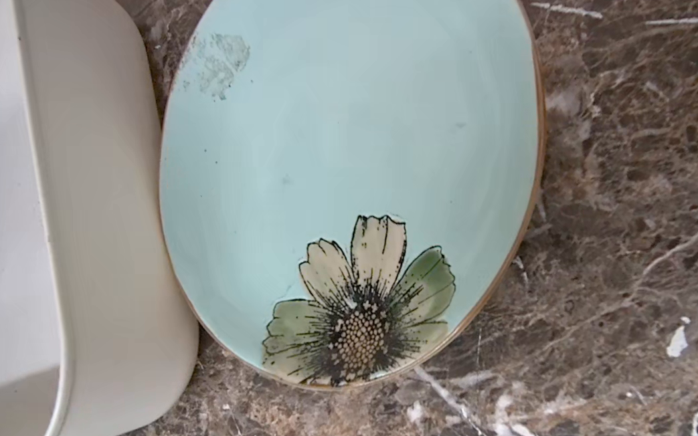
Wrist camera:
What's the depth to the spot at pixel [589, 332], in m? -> Estimated at 0.162 meters.
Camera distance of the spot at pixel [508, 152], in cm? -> I'd say 17.3 centimeters.
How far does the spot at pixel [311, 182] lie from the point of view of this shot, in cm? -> I'd say 23.2 centimeters.
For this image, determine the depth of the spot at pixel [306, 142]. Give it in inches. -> Estimated at 9.3 inches.
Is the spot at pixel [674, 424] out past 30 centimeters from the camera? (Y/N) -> N
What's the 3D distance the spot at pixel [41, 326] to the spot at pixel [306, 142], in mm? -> Somewhere around 233 millimeters.
